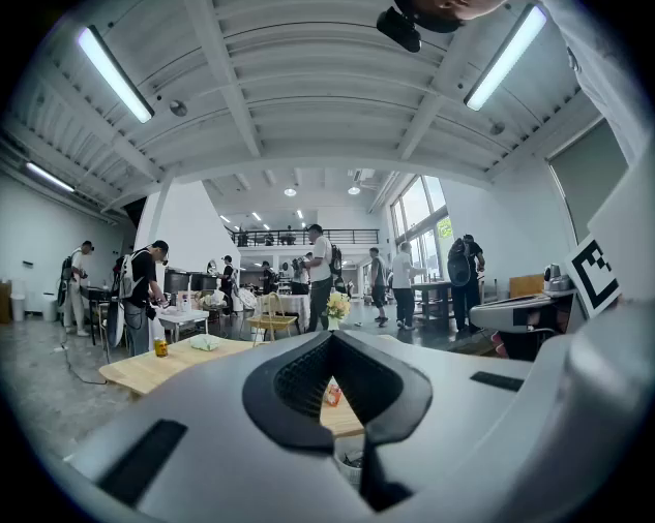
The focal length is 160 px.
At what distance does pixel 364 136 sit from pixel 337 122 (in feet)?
1.30

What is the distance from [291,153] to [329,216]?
4677 millimetres

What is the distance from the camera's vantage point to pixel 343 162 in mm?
1757

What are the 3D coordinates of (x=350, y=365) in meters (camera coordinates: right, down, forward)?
(0.013, 0.062, 0.083)

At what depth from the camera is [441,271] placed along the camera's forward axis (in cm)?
380.2

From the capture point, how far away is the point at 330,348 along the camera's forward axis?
96mm

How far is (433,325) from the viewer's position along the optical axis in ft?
7.45

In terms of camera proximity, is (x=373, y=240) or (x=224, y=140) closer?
(x=224, y=140)

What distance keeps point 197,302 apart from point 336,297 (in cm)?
223.6

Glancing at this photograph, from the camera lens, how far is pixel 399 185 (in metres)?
5.10

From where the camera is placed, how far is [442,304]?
216.7cm

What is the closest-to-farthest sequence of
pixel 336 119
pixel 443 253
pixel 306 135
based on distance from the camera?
pixel 336 119, pixel 306 135, pixel 443 253

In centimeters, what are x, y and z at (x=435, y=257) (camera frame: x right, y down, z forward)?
(316.2, -9.2, 404.5)

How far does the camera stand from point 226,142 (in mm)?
1462

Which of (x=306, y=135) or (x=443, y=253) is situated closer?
(x=306, y=135)

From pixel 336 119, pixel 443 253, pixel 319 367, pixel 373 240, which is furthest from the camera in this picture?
pixel 373 240

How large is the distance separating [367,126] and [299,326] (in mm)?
2652

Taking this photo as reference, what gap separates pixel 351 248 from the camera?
228.01 inches

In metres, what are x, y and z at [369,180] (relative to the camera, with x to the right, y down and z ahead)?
(1.743, -3.343, 5.832)

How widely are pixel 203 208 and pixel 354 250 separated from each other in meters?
4.88

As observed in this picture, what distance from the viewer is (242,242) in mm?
5782

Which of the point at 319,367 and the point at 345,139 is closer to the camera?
the point at 319,367

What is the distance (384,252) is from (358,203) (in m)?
2.42
